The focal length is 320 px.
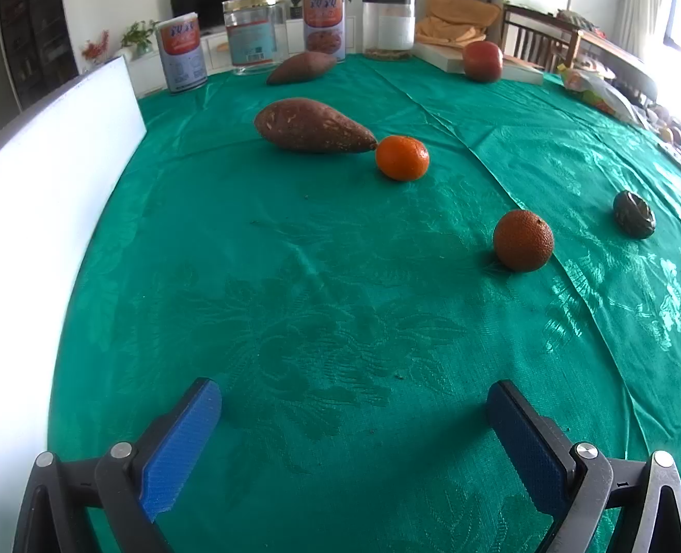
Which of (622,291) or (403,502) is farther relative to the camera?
(622,291)

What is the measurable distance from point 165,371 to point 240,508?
65 millimetres

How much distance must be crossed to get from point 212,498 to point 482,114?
1.199ft

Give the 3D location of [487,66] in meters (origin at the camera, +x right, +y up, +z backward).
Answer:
(0.195, 0.290, -0.330)

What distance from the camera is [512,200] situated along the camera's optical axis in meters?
0.184

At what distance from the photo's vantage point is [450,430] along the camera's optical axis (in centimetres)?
10.1

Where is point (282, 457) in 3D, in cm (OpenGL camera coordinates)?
(-2.1, -6.3, -9.8)

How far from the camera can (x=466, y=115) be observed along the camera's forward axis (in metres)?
0.271

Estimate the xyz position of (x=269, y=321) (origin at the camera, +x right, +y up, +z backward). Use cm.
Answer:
(-3.0, -1.9, -13.3)

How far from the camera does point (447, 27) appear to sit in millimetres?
1507

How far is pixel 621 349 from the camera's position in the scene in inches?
4.43

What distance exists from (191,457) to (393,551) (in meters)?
0.073

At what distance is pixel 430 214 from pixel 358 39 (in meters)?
0.456

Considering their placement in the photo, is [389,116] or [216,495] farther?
[389,116]

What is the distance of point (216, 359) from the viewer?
4.82 inches

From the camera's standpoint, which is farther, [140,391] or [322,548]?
[140,391]

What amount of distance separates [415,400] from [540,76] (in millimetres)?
593

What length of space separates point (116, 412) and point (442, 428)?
0.136 m

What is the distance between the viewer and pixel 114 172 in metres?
0.217

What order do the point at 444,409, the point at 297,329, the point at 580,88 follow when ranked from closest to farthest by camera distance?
the point at 444,409 → the point at 297,329 → the point at 580,88

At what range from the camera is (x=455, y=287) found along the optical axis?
14.1 cm

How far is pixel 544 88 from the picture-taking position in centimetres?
39.7

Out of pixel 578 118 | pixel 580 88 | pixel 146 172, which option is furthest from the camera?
pixel 580 88
